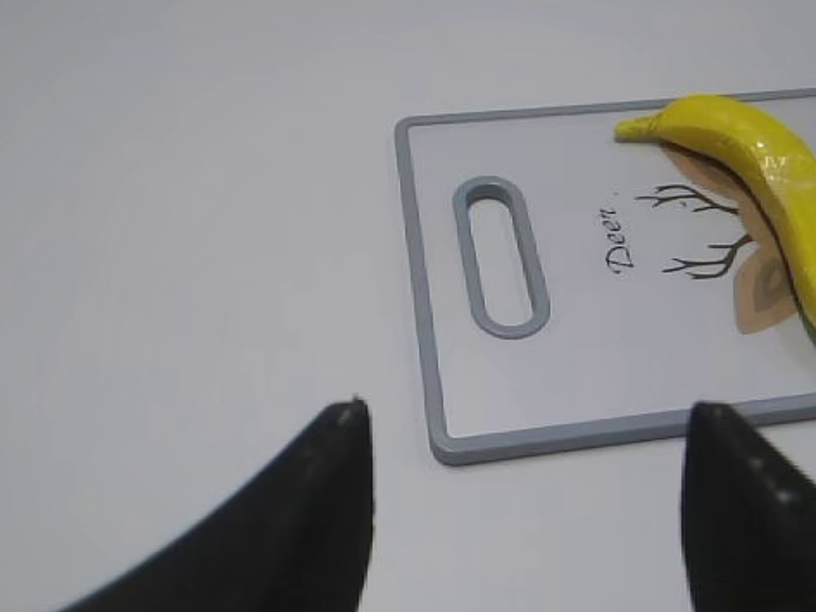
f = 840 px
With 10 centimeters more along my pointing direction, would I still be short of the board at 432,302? yes
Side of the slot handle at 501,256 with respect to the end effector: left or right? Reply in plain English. From the hand's current position, the slot handle at 501,256 is to the left.
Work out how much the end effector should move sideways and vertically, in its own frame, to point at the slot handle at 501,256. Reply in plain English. In the gripper frame, pointing the fingers straight at the slot handle at 501,256 calls for a shift of 1.0 centimeters left and 9.1 centimeters down.
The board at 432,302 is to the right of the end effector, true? no
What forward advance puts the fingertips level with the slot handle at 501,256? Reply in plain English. The approach-axis offset between the TCP and the slot handle at 501,256 is 31.7 centimeters.
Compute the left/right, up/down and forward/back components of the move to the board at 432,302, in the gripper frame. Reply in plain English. The TCP reaches the board at 432,302 after a tool-frame translation of 4.4 centimeters left, 10.3 centimeters down and 28.4 centimeters forward.
